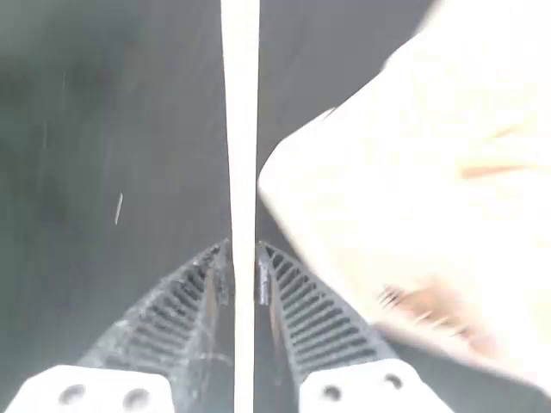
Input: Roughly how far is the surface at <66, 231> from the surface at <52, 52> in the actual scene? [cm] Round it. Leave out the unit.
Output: 10
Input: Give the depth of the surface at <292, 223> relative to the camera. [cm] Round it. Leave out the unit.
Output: 25
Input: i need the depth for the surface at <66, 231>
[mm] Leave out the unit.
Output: 226
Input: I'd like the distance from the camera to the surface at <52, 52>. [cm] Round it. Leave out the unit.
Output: 22
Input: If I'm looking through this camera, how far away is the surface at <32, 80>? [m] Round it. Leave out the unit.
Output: 0.22
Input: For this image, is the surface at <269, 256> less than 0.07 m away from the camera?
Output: no
